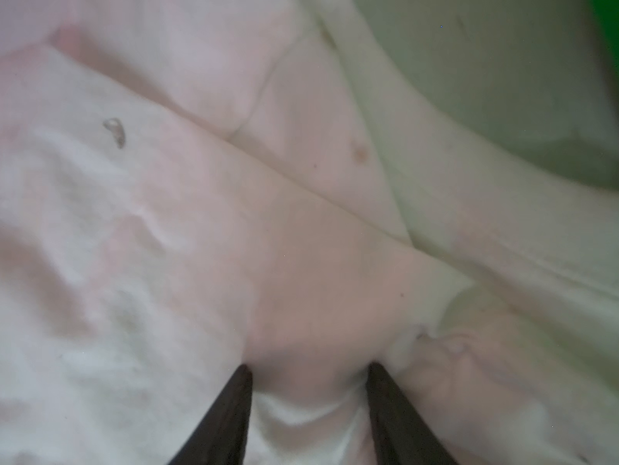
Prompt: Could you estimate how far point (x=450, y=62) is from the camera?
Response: 84 millimetres.

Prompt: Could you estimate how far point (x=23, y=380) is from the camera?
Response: 100 millimetres.

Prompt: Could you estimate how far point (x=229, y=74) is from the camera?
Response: 88 millimetres.

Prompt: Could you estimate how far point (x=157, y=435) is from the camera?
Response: 97 millimetres.

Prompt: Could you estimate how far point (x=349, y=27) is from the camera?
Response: 86 millimetres.

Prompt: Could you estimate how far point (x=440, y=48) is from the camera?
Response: 84 millimetres.

